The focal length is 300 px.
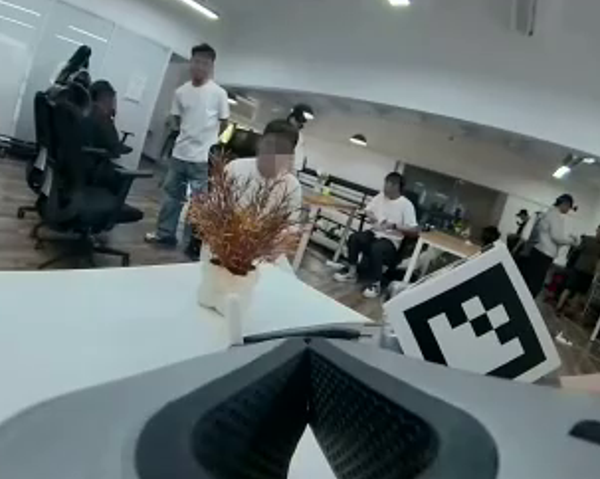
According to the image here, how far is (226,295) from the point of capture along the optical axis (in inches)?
19.16

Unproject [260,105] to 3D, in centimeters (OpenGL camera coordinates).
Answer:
(-78.0, 257.8, -537.6)

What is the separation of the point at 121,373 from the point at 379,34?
4.441 meters

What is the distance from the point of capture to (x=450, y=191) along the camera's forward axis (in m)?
4.945

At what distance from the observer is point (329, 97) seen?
13.105ft

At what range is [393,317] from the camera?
143 mm

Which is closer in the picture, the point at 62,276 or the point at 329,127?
the point at 62,276

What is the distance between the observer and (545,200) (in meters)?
4.212

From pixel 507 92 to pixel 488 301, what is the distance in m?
3.814

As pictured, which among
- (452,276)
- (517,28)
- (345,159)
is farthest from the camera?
(345,159)

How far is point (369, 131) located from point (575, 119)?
354.5 cm

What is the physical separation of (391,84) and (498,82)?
1.323m

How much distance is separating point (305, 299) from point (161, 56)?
217.47 inches

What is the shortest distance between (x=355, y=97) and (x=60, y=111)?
3.450 metres

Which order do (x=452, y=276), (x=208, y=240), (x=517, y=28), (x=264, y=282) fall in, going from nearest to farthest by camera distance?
1. (x=452, y=276)
2. (x=208, y=240)
3. (x=264, y=282)
4. (x=517, y=28)

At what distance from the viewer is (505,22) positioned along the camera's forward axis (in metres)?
2.542

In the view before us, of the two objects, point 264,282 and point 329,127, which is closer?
point 264,282

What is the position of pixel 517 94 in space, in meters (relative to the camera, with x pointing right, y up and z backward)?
(2.471, 1.564, -2.654)

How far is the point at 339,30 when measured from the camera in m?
3.693

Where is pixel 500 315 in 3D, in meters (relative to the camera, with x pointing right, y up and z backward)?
(0.095, -0.039, -0.128)

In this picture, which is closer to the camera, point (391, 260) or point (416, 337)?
point (416, 337)

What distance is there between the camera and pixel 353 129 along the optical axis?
18.060ft

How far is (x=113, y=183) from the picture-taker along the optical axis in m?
1.723
